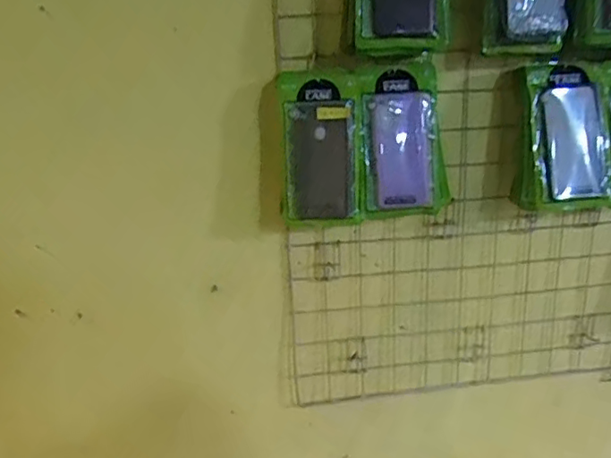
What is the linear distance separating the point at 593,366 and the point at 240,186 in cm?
71.1

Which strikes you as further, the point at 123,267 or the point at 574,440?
the point at 574,440

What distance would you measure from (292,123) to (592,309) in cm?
63.7

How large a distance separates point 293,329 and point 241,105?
0.370 m

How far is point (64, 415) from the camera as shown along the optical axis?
98.2 cm

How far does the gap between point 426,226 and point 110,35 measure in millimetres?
543

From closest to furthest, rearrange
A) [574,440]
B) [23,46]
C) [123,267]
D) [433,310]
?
[23,46]
[123,267]
[433,310]
[574,440]

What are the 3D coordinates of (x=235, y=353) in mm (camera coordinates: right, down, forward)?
(-114, 204, 986)

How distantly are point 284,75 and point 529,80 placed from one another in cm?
34.5

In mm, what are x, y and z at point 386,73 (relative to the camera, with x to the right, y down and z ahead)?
(109, -209, 812)

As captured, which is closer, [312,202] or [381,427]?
[312,202]

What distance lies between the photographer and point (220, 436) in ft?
3.400

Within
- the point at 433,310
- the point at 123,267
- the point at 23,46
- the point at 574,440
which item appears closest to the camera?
the point at 23,46

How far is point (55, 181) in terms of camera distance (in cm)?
87.2

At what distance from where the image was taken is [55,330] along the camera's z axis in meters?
0.943

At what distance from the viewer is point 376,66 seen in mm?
814

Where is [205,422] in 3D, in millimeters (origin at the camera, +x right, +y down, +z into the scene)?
(-170, 329, 1025)

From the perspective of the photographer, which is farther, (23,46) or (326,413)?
(326,413)

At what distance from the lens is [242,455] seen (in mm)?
1052

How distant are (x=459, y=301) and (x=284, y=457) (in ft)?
1.353

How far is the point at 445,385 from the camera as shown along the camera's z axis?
105.3cm

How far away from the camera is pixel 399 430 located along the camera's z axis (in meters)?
1.069

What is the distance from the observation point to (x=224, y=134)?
0.846m
